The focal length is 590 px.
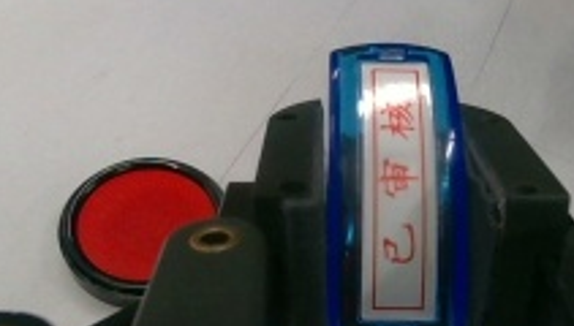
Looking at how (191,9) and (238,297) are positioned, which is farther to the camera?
(191,9)

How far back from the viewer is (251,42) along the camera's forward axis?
0.347 metres

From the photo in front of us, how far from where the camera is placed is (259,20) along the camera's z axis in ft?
1.181

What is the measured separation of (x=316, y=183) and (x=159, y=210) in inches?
7.20

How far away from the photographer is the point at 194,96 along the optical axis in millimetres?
314

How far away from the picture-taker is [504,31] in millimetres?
384

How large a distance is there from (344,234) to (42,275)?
194 mm

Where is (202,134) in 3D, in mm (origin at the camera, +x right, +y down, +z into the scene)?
(-41, -14, 298)

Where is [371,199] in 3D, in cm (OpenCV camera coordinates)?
(1.1, 0.5, 7.8)

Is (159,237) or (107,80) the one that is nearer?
(159,237)

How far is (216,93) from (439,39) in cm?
14.8

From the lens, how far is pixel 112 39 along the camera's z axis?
0.335 meters

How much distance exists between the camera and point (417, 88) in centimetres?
8.2

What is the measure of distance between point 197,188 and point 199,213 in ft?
0.044

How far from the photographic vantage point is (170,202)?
25.6cm

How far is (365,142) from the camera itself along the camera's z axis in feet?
0.261

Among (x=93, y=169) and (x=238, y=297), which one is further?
(x=93, y=169)

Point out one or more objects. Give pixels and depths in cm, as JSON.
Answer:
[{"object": "blue stamp", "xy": [398, 202], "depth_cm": 7.8}]
